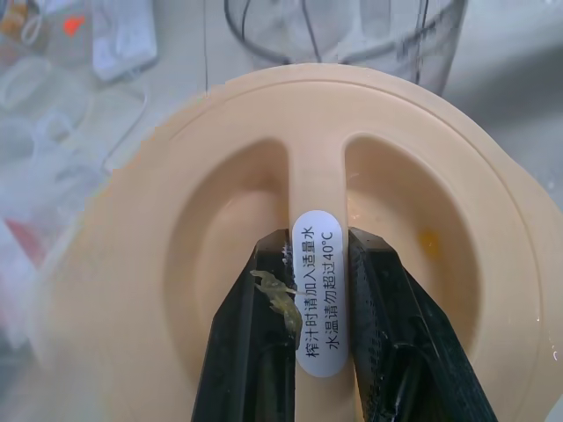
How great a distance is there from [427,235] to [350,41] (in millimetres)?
336

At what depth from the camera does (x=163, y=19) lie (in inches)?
19.46

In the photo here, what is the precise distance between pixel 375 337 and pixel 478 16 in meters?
0.406

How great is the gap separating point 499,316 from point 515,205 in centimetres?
3.2

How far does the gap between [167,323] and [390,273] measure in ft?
0.190

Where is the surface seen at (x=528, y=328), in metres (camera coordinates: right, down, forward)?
(0.063, 0.029, 0.087)

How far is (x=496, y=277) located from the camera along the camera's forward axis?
91 millimetres

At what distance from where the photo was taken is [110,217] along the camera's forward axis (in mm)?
98

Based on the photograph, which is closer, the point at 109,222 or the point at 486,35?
the point at 109,222

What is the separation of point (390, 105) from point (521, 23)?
339mm

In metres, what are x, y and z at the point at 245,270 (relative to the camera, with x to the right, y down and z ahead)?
(-0.008, 0.013, 0.080)

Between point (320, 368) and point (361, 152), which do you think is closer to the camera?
point (320, 368)

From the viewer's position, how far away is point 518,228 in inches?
3.77

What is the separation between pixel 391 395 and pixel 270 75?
95 millimetres

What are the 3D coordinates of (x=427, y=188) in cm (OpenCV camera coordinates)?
(4.4, -0.8, 10.4)

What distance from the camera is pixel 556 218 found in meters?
0.097

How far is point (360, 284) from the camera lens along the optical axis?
3.08 inches

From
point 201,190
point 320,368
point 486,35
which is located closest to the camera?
point 320,368

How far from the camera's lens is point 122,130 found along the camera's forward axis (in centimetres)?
42.8

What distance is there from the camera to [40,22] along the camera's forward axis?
526 millimetres

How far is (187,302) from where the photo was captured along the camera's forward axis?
10.0 centimetres

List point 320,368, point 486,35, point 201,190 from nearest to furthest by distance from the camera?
point 320,368 < point 201,190 < point 486,35
